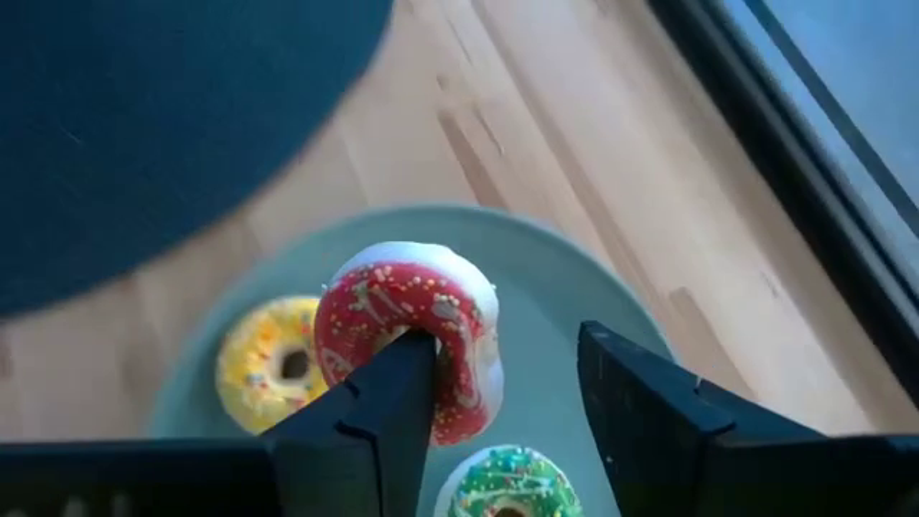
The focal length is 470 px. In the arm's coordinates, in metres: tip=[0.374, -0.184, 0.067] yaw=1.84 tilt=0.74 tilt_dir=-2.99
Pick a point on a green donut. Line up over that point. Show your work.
Green donut: at (501, 487)
Going straight down, the gripper lands at: (512, 339)
Offset right in the picture ~ 0.009 m (measured parallel to the ground, though from here the point appears left of the landing spot)
Offset up in the picture ~ -0.037 m
Picture right, in the arm's axes = (cos(yaw), sin(yaw)) = (cos(1.84), sin(1.84)) = (-0.266, 0.964)
Picture up, in the arm's axes = (-sin(yaw), cos(yaw)) = (-0.964, -0.266)
Move = offset right * picture right + offset up * picture up = 0.009 * (-0.266, 0.964) + (-0.037) * (-0.964, -0.266) = (0.033, 0.019) m
Goal = tip + move = (0.374, -0.184) + (0.033, 0.019) = (0.407, -0.165) m
Distance to move = sqrt(0.033**2 + 0.019**2) = 0.038 m
Lined up before the move (within 0.02 m)? 0.038 >= 0.02, so no
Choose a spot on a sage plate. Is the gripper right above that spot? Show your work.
Sage plate: at (559, 310)
Going straight down, the gripper lands at: (512, 339)
Offset right in the picture ~ 0.036 m
Offset up in the picture ~ 0.028 m
Picture right, in the arm's axes = (cos(yaw), sin(yaw)) = (cos(1.84), sin(1.84)) = (-0.266, 0.964)
Picture up, in the arm's axes = (-sin(yaw), cos(yaw)) = (-0.964, -0.266)
Move = offset right * picture right + offset up * picture up = 0.036 * (-0.266, 0.964) + 0.028 * (-0.964, -0.266) = (-0.037, 0.027) m
Goal = tip + move = (0.374, -0.184) + (-0.037, 0.027) = (0.337, -0.157) m
Distance to move = sqrt((-0.037)**2 + 0.027**2) = 0.046 m
Lined up (within 0.02 m)? 0.046 >= 0.02, so no
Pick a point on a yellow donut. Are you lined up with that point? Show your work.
Yellow donut: at (273, 365)
Going straight down, the gripper lands at: (512, 339)
Offset right in the picture ~ -0.070 m
Offset up in the picture ~ 0.002 m
Picture right, in the arm's axes = (cos(yaw), sin(yaw)) = (cos(1.84), sin(1.84)) = (-0.266, 0.964)
Picture up, in the arm's axes = (-sin(yaw), cos(yaw)) = (-0.964, -0.266)
Move = offset right * picture right + offset up * picture up = -0.070 * (-0.266, 0.964) + 0.002 * (-0.964, -0.266) = (0.017, -0.068) m
Goal = tip + move = (0.374, -0.184) + (0.017, -0.068) = (0.391, -0.252) m
Distance to move = sqrt(0.017**2 + (-0.068)**2) = 0.070 m
Lined up (within 0.02 m)? 0.070 >= 0.02, so no
